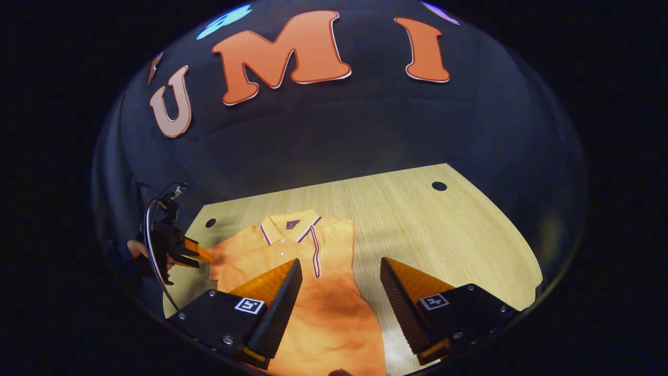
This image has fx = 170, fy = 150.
Prompt: What's the camera's distance to pixel 243,131?
Response: 0.397 meters

Prompt: Where in the image can you see the shirt?
Response: 324,303

Prompt: Locate the dark booth wall and estimate the distance from the camera (m).
Response: 334,136, 0.441 meters

Prompt: How far is pixel 267,182 beyond pixel 305,141 as seen from the camera?
Response: 0.097 meters

